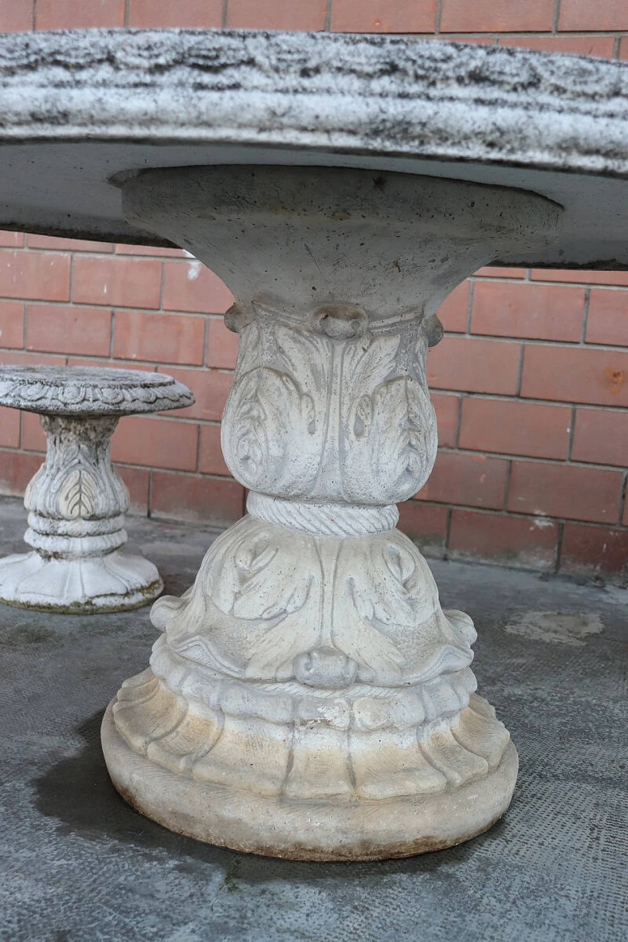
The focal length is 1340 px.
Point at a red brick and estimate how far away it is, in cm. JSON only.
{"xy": [564, 44], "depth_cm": 247.3}
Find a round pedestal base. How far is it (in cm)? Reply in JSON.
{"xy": [307, 816], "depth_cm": 142.1}
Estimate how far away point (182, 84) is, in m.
1.088
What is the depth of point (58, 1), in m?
2.828
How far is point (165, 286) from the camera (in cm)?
287.2
